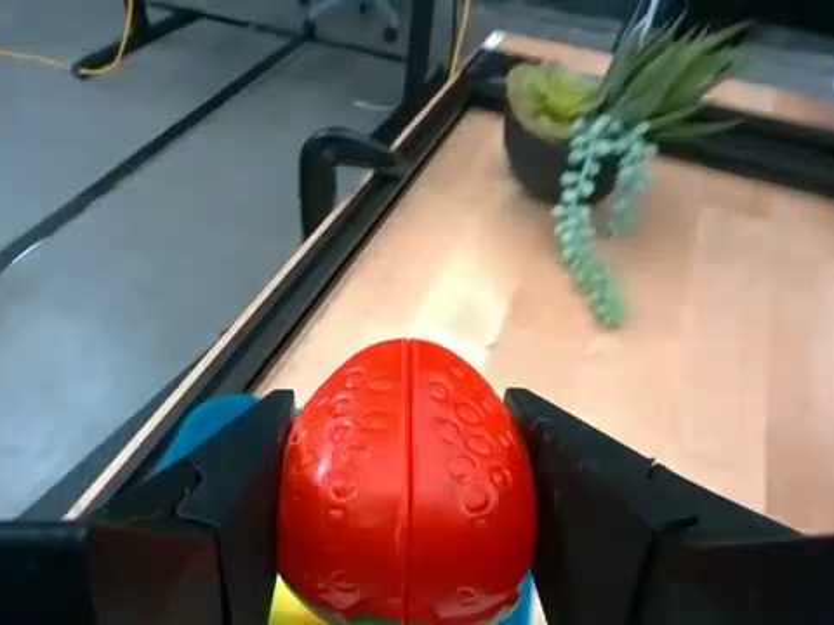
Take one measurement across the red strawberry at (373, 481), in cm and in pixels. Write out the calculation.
Physical size ≈ 3.7 cm
Edge pixels: (280, 481), (532, 481)
Apparent size = 532 - 280 = 252 px
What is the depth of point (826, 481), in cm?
26.3
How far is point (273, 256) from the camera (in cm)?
162.2
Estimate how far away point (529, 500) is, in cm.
8.0
